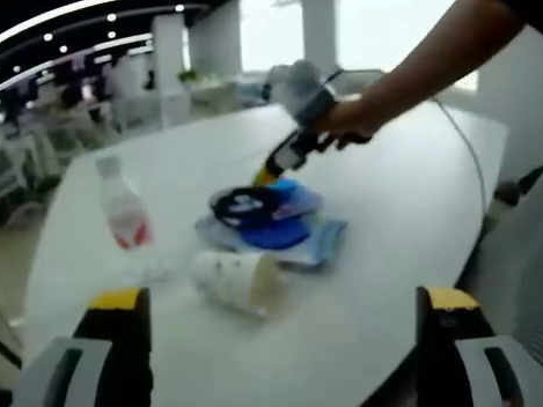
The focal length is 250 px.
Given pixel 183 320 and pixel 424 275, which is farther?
pixel 424 275

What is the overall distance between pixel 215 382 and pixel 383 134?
87.3 centimetres

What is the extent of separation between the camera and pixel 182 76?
10.479 feet

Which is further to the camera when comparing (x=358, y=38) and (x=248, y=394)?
(x=358, y=38)

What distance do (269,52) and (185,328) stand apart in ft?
14.34

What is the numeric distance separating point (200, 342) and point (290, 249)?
17.4 cm

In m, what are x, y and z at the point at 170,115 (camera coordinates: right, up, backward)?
(-1.283, 1.098, -2.779)

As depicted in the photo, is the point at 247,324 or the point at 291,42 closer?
the point at 247,324

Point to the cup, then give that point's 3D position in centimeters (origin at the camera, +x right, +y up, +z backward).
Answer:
(235,273), at (-3.6, -7.0, -23.6)

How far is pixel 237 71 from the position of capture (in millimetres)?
4460

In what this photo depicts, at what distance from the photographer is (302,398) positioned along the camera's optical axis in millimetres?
169

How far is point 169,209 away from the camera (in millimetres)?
453

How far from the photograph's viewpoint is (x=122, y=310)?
0.08 m

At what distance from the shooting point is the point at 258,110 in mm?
1254

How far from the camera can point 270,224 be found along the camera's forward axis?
378 millimetres

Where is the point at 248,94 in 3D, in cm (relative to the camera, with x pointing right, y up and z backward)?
(-31.1, 142.2, -298.0)

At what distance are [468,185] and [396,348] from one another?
0.47m

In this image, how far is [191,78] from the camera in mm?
3222
